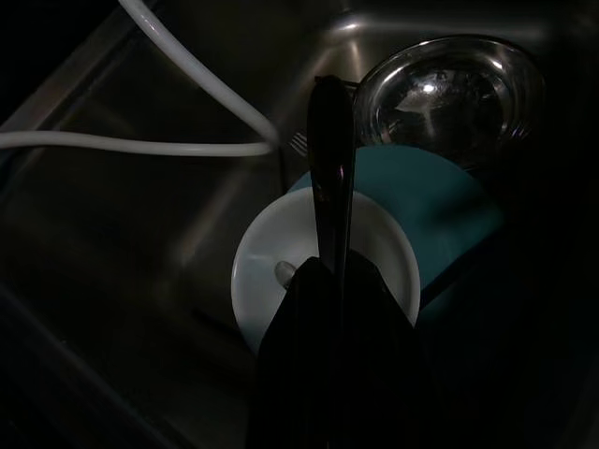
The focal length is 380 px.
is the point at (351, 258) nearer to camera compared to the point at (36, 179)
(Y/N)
Y
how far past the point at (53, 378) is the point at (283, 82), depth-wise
About 26.7 centimetres further away.
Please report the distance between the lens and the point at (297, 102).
It's roughly 45.2 centimetres from the lens.
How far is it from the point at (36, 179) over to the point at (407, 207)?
I'd say 27.7 centimetres.
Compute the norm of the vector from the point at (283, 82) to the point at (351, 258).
Looks like 39.7 centimetres.
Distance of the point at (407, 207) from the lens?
It's roughly 28.1 centimetres from the lens.
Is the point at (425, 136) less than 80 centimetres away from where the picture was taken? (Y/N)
Y
